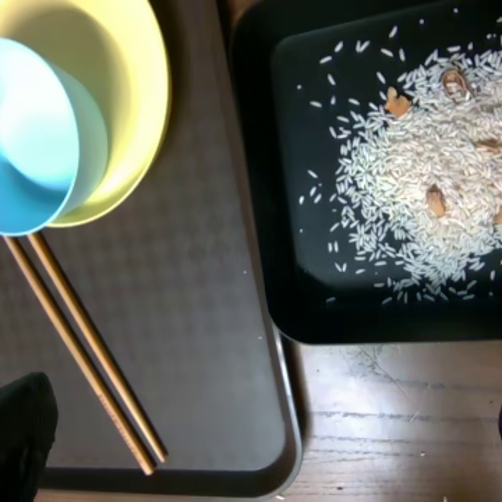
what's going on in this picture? a black tray holds scattered rice-like grains with a few brown bits, next to a dark tray with chopsticks, a light blue bowl or cup and a yellow dish, all on a wooden surface.
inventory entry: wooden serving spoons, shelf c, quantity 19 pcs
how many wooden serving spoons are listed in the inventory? 19 pcs
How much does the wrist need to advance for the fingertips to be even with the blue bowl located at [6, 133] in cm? 25.9 centimetres
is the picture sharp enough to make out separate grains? yes, fairly sharp
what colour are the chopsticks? they're a light orangey brown.
